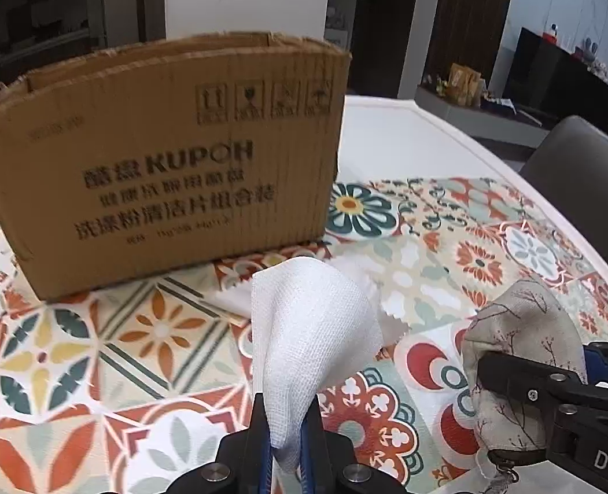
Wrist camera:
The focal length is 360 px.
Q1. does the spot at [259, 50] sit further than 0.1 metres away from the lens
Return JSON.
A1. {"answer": true}

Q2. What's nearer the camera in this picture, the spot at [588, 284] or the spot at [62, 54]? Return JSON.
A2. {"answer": "spot at [588, 284]"}

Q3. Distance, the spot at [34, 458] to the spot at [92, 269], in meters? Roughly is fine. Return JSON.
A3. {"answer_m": 0.13}

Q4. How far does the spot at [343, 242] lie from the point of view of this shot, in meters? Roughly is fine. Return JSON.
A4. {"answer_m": 0.30}

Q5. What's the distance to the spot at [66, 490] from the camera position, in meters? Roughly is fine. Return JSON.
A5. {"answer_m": 0.12}

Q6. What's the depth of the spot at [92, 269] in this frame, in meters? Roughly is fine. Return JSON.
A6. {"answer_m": 0.22}

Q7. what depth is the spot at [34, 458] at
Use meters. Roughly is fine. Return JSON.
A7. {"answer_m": 0.13}

